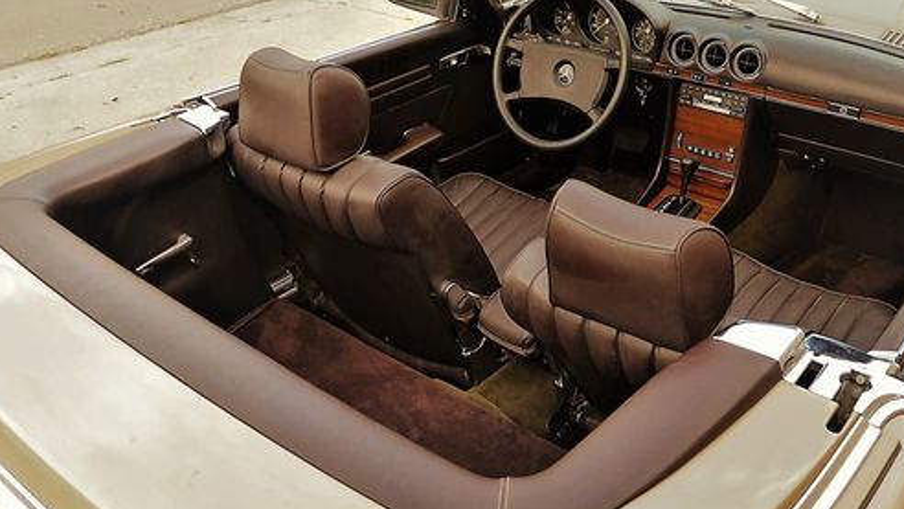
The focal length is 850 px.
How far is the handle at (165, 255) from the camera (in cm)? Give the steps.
Edges: (141, 276), (193, 238)
Real size ≈ 12.7 cm
Size in pixels = √((193 - 141)² + (276 - 238)²) = 64 px
Depth = focal length × real size / size in pixels = 850 × 12.7 / 64 = 168.7 cm
